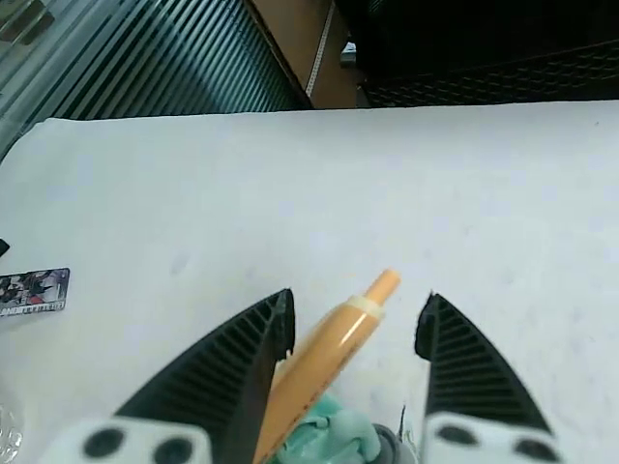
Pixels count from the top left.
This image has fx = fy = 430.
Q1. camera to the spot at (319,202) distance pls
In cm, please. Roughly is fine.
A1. About 42 cm.

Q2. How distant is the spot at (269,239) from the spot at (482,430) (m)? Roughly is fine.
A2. That's roughly 0.34 m.

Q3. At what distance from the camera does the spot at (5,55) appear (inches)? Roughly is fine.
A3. About 24 in.

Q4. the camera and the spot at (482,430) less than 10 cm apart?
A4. Yes

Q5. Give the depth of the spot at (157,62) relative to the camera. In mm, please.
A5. Approximately 843 mm.

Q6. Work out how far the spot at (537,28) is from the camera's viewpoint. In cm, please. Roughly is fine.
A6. Roughly 47 cm.

